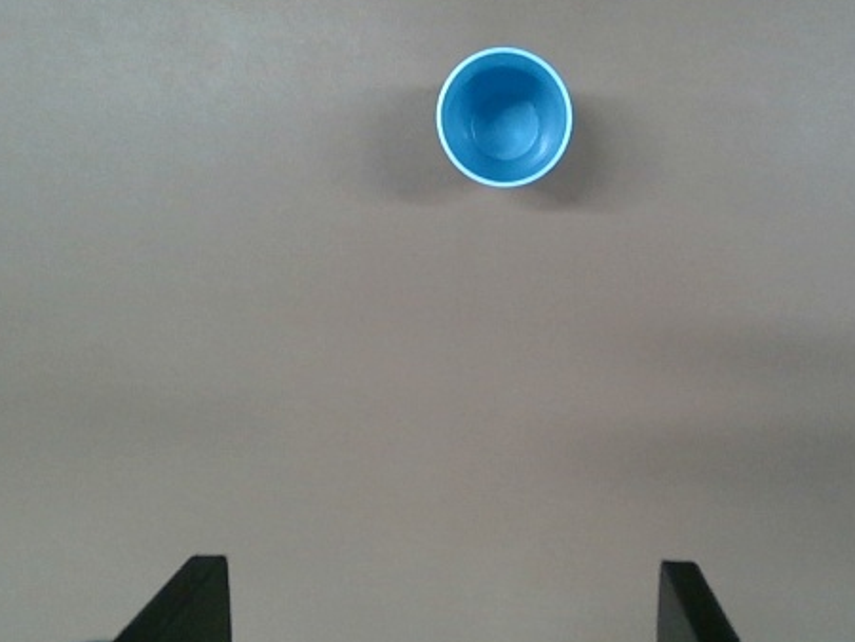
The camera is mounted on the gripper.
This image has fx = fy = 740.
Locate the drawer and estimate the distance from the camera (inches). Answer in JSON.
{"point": null, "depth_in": null}
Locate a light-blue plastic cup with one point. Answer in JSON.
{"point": [504, 118]}
